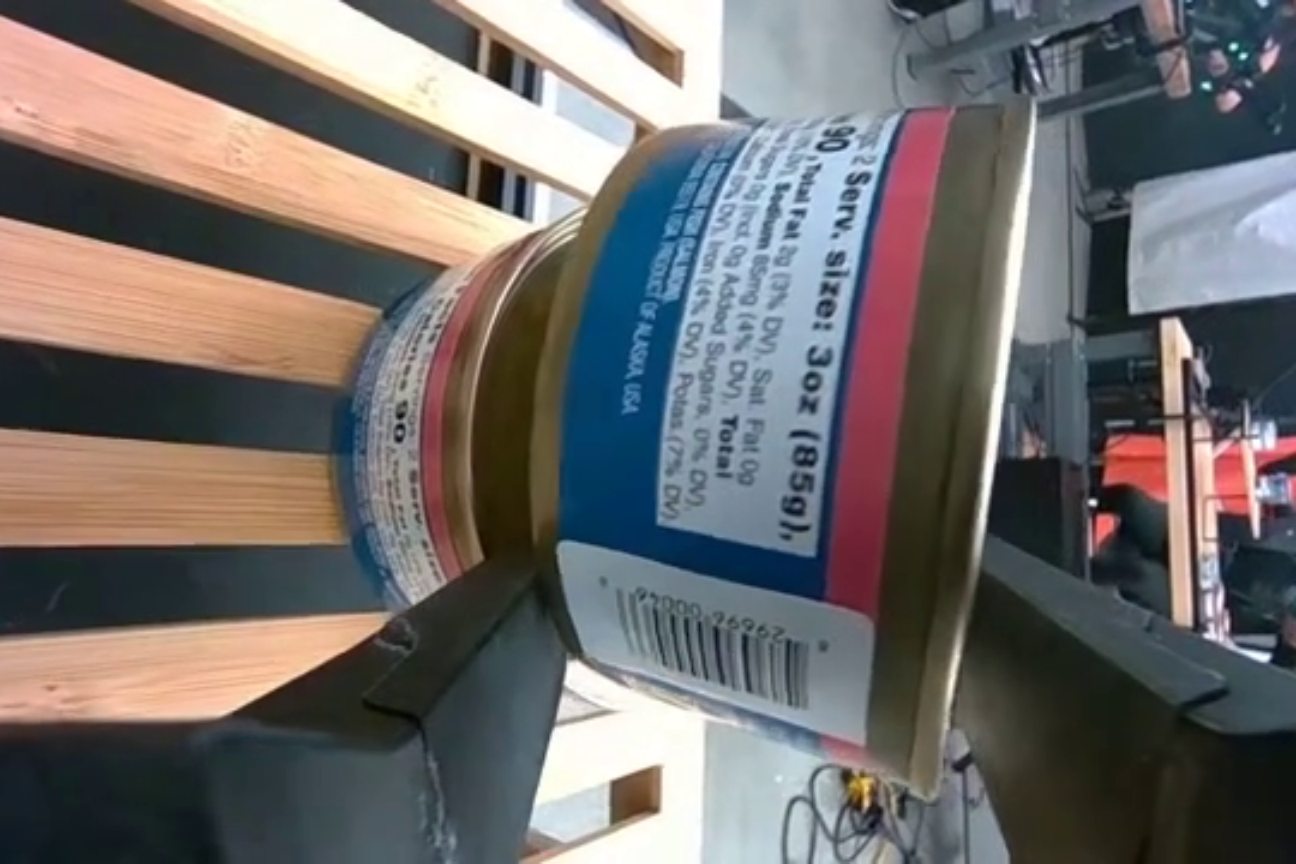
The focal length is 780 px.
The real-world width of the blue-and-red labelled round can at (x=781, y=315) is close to 1.9 in.
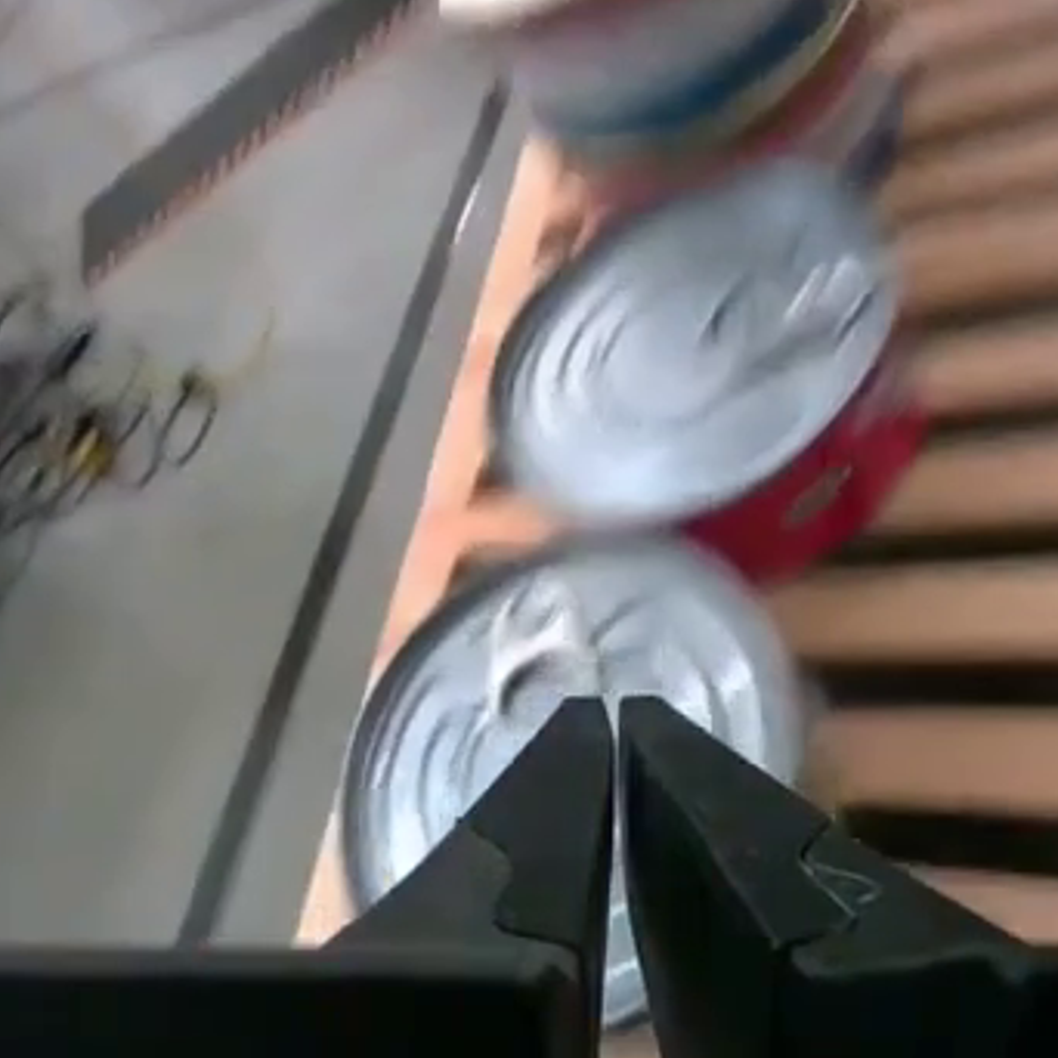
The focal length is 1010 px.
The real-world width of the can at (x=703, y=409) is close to 3.1 in.
